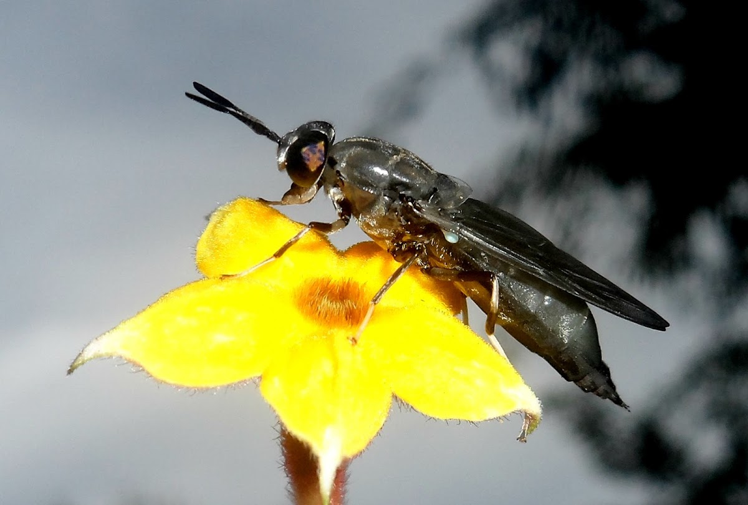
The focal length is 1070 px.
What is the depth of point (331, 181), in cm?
4.6
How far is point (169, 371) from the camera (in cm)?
3.5
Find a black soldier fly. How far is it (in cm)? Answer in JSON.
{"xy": [455, 243], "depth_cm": 4.7}
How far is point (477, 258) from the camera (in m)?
0.05
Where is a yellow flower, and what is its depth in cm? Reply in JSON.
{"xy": [316, 336], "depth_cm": 3.8}
